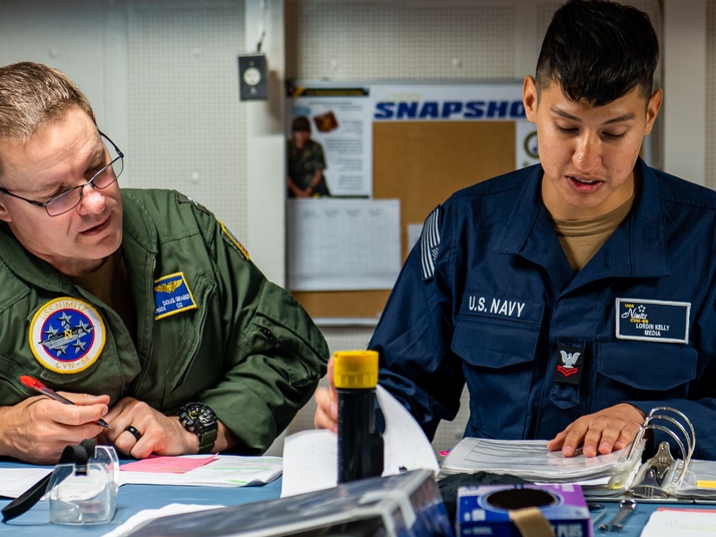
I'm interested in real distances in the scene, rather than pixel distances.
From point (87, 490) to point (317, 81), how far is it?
233 centimetres

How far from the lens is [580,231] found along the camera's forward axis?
77.4 inches

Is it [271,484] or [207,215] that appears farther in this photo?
[207,215]

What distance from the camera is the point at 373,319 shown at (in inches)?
141

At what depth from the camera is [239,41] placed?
11.4ft

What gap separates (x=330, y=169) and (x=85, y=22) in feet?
3.63

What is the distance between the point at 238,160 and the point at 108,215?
1586 mm

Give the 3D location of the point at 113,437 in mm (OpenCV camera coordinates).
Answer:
(-496, 342, 1864)

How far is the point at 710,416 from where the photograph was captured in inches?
68.0

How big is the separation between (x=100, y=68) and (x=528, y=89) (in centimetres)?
208

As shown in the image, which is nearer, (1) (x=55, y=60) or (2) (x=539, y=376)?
(2) (x=539, y=376)

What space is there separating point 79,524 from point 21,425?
0.47 metres

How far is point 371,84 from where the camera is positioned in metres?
3.50

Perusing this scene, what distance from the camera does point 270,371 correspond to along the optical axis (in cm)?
214

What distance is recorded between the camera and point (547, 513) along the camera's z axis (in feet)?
3.40

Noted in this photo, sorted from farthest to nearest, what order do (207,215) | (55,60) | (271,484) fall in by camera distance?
(55,60), (207,215), (271,484)

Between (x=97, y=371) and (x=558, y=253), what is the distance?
1.00m

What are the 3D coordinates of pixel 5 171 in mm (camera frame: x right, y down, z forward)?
(-742, -203, 1911)

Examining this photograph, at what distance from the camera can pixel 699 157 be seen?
3437 mm

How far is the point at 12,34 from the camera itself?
11.6ft

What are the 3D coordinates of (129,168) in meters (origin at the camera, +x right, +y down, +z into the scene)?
(-0.88, -0.38, 3.52)

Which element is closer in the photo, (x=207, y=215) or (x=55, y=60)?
(x=207, y=215)

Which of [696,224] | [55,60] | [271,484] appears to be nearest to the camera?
[271,484]
